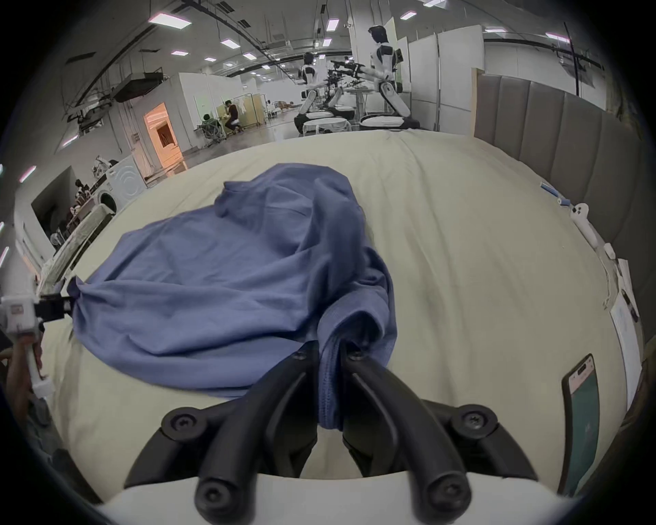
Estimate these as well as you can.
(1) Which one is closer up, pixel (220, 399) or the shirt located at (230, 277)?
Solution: pixel (220, 399)
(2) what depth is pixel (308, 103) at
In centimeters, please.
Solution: 272.5
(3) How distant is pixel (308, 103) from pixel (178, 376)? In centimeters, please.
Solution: 396.7
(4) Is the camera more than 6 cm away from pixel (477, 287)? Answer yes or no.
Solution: Yes.
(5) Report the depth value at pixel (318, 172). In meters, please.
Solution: 0.247
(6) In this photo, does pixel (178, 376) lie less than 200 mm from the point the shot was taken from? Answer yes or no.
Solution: Yes.
